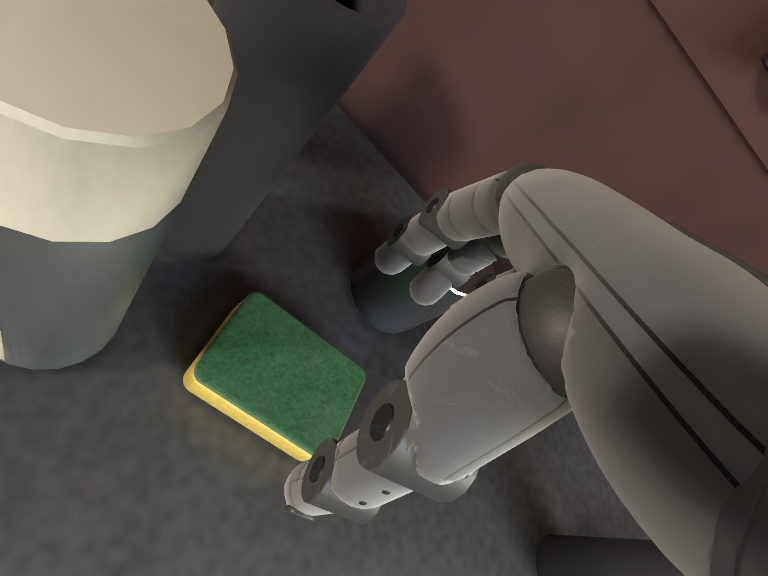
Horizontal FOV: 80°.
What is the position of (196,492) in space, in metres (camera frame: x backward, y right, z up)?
(-0.254, -0.103, -0.113)

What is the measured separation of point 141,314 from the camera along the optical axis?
10.62 inches

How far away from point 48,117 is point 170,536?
0.229 m

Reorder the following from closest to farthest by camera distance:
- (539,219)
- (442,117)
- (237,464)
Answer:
(539,219) < (237,464) < (442,117)

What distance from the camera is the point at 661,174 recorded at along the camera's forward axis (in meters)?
0.365

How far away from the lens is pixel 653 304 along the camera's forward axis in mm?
66

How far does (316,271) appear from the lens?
13.91 inches

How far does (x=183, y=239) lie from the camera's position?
275 mm

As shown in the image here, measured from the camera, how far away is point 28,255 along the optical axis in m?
0.125

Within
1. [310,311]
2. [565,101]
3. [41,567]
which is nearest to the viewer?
[41,567]

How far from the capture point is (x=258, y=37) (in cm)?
16.1

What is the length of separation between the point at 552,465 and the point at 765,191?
11.15 inches

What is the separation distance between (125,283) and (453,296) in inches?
7.79

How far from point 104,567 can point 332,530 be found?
124mm

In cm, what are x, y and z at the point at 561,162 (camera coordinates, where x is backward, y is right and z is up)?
(-39.5, 15.2, 10.8)

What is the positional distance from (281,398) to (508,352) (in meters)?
0.208

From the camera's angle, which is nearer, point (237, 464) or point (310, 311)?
point (237, 464)

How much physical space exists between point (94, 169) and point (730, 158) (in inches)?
15.83

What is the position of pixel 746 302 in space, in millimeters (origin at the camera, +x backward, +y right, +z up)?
(-63, 50, -2)

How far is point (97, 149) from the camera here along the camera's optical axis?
91 millimetres

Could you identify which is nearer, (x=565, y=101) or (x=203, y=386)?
(x=203, y=386)

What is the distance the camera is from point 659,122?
34.3 cm

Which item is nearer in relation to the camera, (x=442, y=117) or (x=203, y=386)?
(x=203, y=386)
